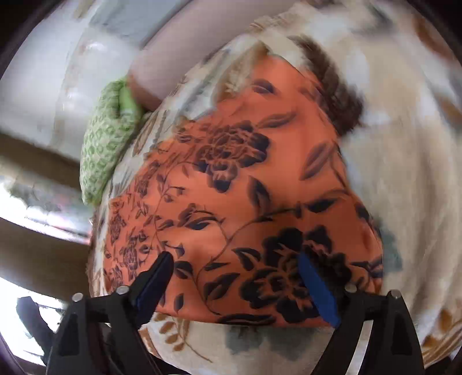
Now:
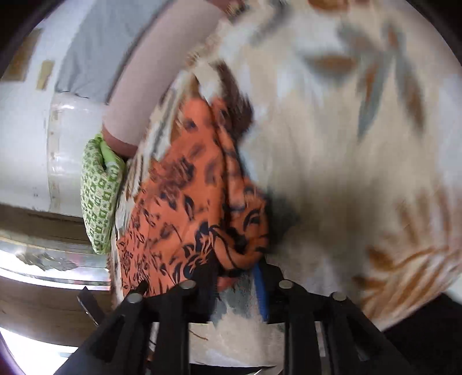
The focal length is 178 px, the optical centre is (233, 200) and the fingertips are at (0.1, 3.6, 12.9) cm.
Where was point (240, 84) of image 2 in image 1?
[345, 73]
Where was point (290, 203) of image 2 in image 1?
[397, 245]
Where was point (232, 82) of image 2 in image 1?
[328, 66]
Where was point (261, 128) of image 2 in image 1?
[376, 139]
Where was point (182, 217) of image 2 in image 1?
[239, 209]
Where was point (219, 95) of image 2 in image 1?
[311, 72]
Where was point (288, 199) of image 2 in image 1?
[397, 239]
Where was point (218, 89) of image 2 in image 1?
[305, 66]
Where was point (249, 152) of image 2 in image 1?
[355, 159]
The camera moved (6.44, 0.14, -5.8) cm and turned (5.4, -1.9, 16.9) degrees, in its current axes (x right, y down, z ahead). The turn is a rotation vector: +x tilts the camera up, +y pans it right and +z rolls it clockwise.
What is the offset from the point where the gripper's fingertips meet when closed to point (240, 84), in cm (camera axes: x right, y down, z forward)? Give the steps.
Same point in image 1: (345, 73)
Lens distortion: too large to triangulate
Depth by eye ≈ 18.6 cm
Right of the camera ≈ 0.9 cm
Down from the camera ≈ -14.4 cm
Offset = (right, down, depth) − fingertips = (0.9, -14.4, 18.6) − (0.1, 3.6, 12.9) = (0.8, -18.0, 5.7) cm
Between the fingers? no
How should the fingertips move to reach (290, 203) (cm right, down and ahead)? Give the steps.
Same point in image 1: (397, 245)
Lens distortion: too large to triangulate
Depth by eye ≈ 12.5 cm
Right of the camera = (x − centre x) × depth ÷ focal length = (290 − 233) × 12.5 ÷ 178 = 4.0 cm
Down from the camera = (y − centre y) × depth ÷ focal length = (203 − 200) × 12.5 ÷ 178 = 0.2 cm
Offset = (right, down, depth) − fingertips = (4.0, 0.2, 12.5) − (0.1, 3.6, 12.9) = (3.9, -3.4, -0.4) cm
Between the fingers? no
